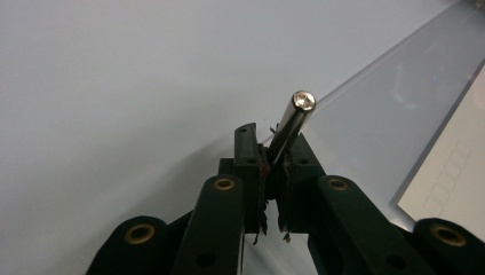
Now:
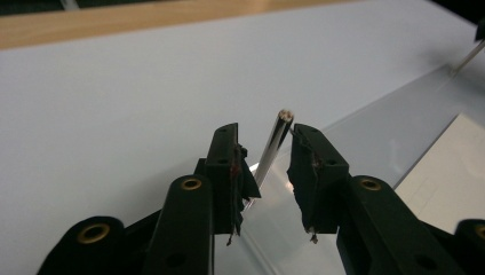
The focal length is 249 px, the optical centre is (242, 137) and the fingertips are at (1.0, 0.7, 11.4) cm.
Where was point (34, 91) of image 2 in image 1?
out of view
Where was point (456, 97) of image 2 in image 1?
[481, 37]
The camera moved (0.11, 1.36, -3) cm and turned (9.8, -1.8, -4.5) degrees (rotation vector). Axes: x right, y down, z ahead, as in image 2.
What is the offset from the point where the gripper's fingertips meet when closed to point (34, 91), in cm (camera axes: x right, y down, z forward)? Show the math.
Match in image 1: out of view, so can't triangulate
Depth by eye ~ 16.1 cm
Right of the camera ~ -13.6 cm
Down from the camera ~ -3.1 cm
From the fingertips = (right, down, depth) - fingertips = (-13.6, -3.1, 16.1) - (1.0, 0.7, 11.4) = (-14.6, -3.8, 4.7) cm
Would the fingertips close on that exact spot? no
